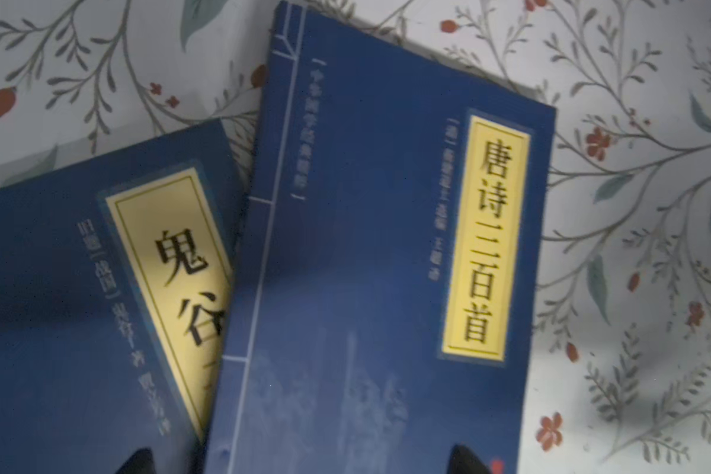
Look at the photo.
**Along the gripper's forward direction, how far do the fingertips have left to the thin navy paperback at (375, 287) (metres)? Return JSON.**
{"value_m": 0.063}

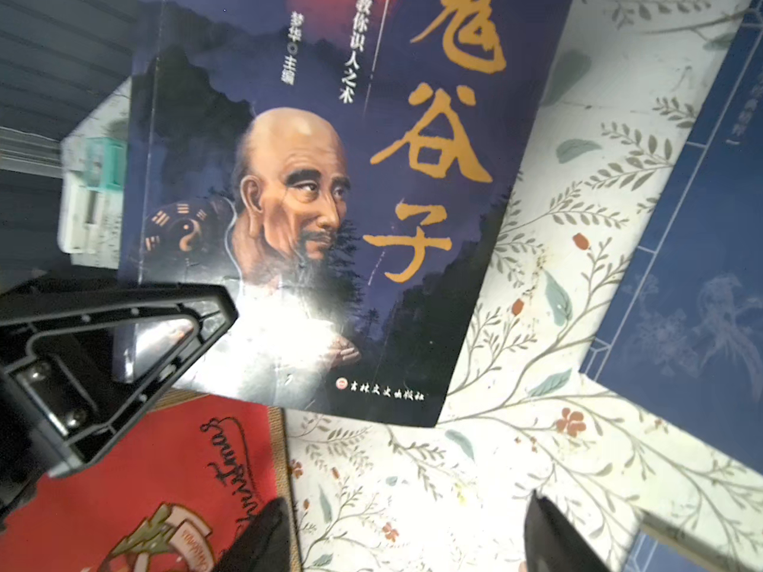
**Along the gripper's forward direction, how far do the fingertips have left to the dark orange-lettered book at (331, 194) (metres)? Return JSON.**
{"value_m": 0.096}

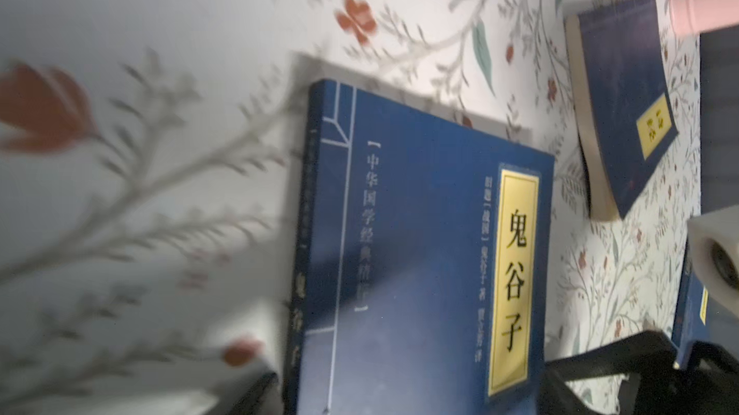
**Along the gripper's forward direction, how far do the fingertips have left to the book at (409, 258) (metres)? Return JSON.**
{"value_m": 0.029}

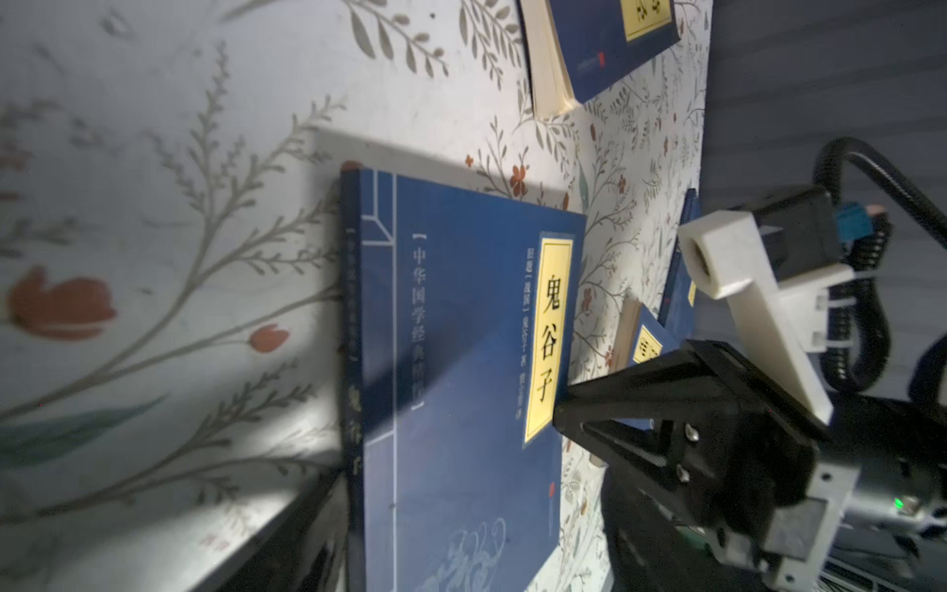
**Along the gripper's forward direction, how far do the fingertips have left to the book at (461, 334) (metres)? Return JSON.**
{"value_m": 0.029}

